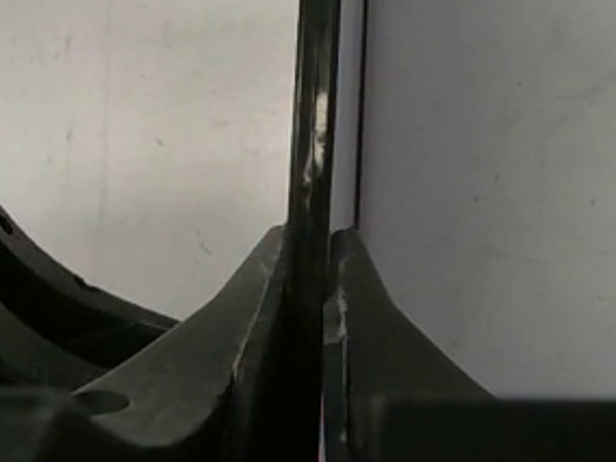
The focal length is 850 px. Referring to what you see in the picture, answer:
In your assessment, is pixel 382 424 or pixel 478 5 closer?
pixel 382 424

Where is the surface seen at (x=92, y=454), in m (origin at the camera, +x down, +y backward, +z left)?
(0.011, -0.044, 0.011)

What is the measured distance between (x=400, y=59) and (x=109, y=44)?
0.169 meters

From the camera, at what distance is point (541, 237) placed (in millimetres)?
275

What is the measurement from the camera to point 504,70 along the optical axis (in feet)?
0.933

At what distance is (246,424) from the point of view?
3.41 inches

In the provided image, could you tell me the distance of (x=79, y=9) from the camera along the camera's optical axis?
430 millimetres

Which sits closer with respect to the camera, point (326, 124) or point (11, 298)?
point (326, 124)

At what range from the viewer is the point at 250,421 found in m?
0.088

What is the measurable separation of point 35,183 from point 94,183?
0.047 m

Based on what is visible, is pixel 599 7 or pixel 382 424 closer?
pixel 382 424

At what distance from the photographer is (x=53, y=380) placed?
8.90 inches

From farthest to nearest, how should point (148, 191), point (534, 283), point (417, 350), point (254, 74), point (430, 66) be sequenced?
1. point (148, 191)
2. point (254, 74)
3. point (430, 66)
4. point (534, 283)
5. point (417, 350)

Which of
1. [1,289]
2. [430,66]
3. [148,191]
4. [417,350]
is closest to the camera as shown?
[417,350]

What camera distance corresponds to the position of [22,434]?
0.040 m

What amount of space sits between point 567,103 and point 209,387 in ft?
0.709

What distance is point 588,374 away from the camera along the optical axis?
10.40 inches

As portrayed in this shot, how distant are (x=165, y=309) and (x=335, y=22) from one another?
28.6cm

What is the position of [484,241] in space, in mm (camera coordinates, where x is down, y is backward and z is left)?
(3, -287, -60)

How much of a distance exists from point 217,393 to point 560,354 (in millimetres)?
208

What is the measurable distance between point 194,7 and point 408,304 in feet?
0.560

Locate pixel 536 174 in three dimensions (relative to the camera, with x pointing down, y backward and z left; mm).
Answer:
(-19, -276, -76)

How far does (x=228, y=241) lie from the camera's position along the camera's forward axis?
1.179 feet
